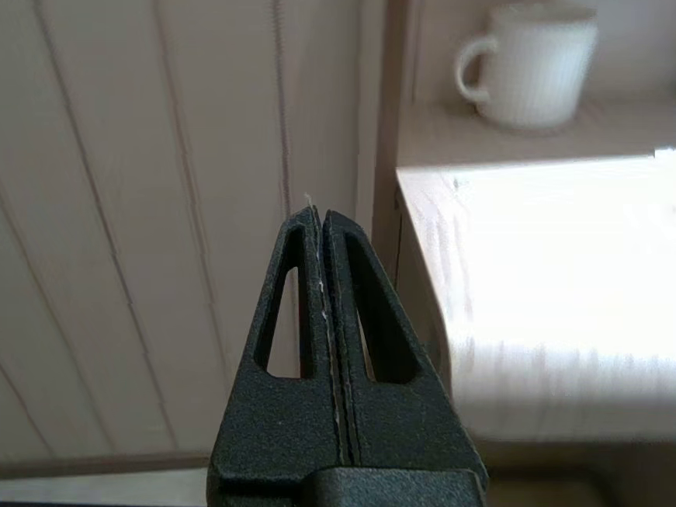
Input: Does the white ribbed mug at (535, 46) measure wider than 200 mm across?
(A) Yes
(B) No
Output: B
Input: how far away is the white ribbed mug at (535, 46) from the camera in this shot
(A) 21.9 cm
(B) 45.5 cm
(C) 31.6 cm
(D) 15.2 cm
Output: B
